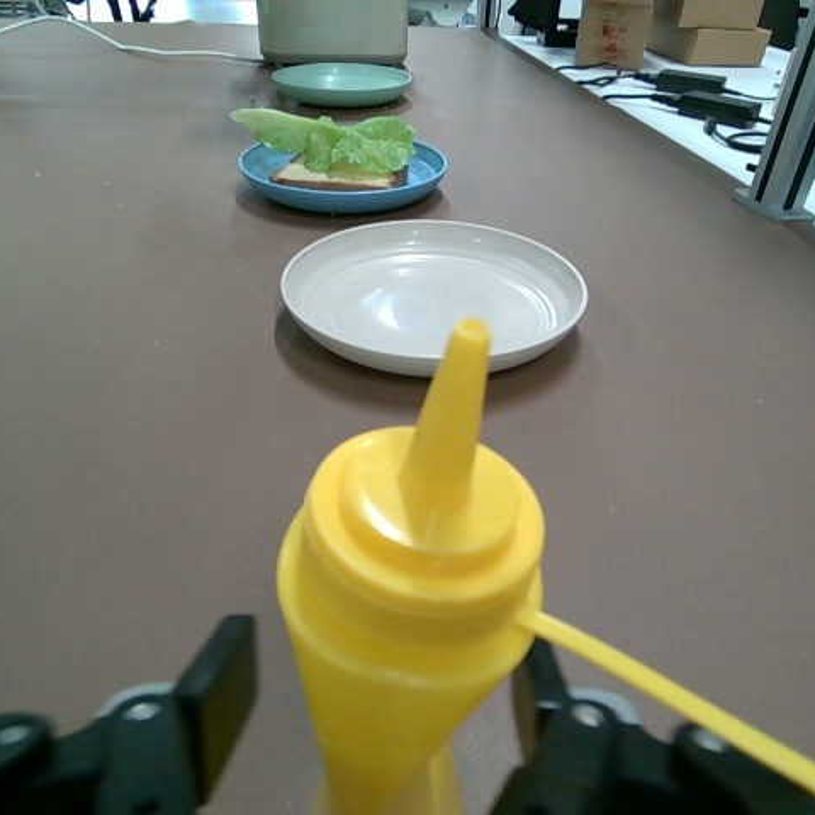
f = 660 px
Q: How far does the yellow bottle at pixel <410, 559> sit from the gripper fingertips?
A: 84 millimeters.
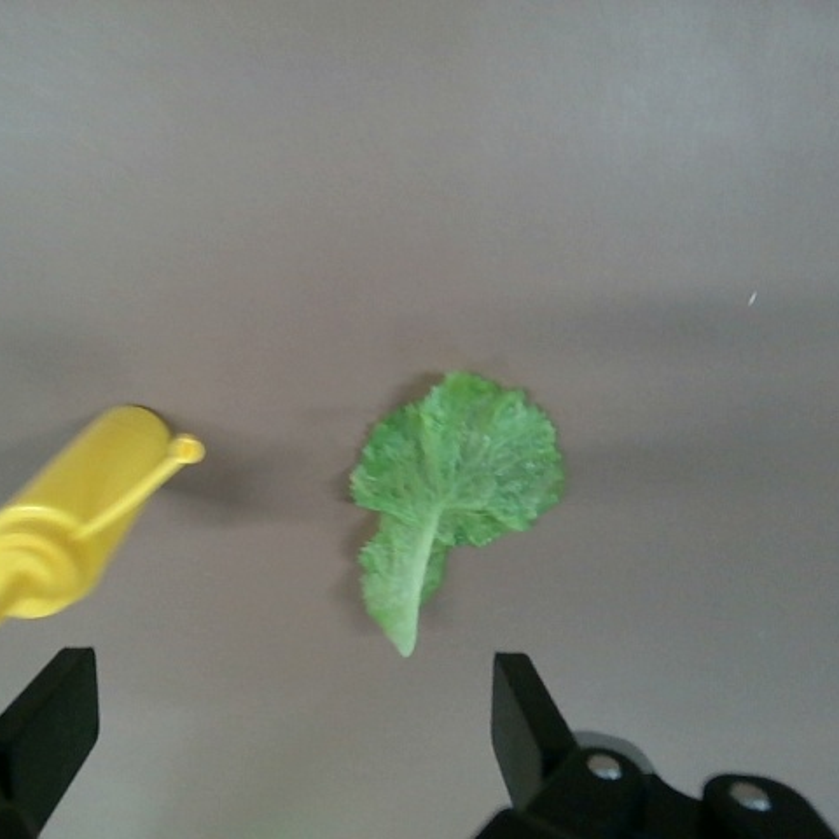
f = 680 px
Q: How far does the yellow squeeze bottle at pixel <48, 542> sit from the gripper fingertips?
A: 138 millimeters.
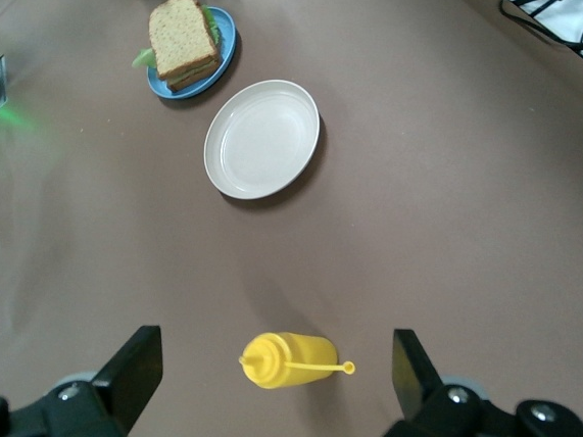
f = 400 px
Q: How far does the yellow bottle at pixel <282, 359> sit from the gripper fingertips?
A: 211 millimeters.
